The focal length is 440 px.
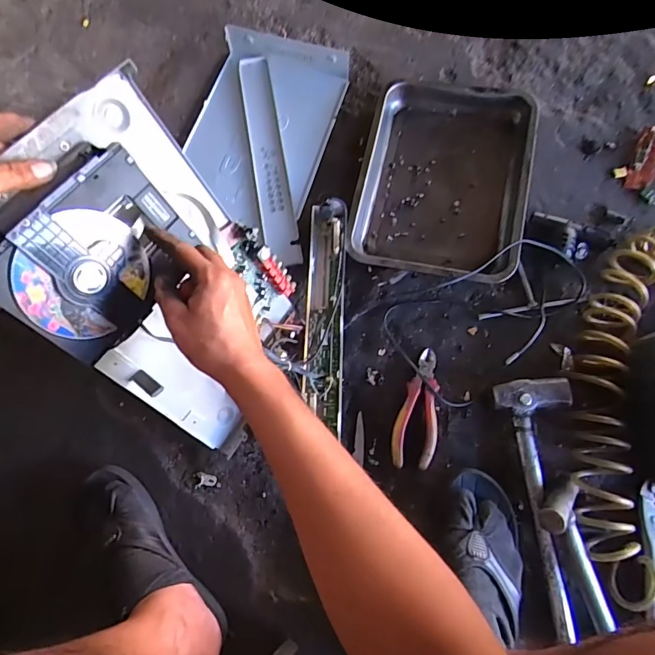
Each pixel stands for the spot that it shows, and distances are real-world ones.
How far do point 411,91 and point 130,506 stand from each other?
0.790 m

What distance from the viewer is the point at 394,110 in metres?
0.779

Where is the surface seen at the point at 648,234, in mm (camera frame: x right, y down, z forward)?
(476, -139, 654)

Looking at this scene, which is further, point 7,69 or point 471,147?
point 7,69

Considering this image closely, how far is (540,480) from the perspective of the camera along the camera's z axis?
59.3 cm

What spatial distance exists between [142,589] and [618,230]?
33.84 inches

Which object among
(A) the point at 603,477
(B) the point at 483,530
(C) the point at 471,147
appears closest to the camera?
(B) the point at 483,530

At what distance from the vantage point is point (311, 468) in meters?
0.347

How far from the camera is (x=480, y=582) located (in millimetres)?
527

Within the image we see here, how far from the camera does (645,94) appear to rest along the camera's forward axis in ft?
2.567

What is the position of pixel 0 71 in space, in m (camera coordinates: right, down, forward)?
(-0.616, -0.483, 0.830)

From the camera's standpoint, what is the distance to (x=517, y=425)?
62.2cm

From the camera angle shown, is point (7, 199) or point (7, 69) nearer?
point (7, 199)

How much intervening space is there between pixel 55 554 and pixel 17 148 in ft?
1.762

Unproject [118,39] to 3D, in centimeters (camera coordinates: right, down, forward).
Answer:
(-40.5, -55.9, 85.5)

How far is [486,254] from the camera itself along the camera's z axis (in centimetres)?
69.0

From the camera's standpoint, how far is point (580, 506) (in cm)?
60.7

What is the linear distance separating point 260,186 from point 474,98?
0.393m

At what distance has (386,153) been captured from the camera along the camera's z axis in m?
0.769

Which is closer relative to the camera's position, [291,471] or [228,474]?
[291,471]

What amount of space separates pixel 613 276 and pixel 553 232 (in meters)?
0.123

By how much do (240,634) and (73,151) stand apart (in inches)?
23.88

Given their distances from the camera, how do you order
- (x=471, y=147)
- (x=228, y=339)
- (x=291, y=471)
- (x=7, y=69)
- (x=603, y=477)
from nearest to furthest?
(x=291, y=471) < (x=228, y=339) < (x=603, y=477) < (x=471, y=147) < (x=7, y=69)
